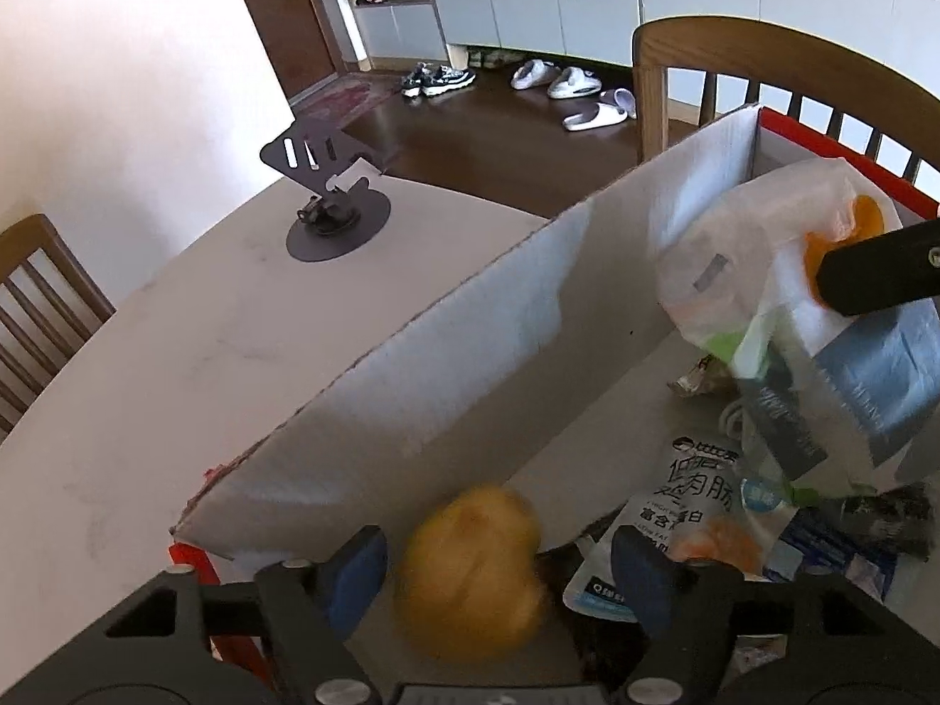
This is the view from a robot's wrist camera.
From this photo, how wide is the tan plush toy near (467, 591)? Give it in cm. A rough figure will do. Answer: about 5 cm
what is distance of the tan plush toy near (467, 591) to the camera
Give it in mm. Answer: about 167 mm
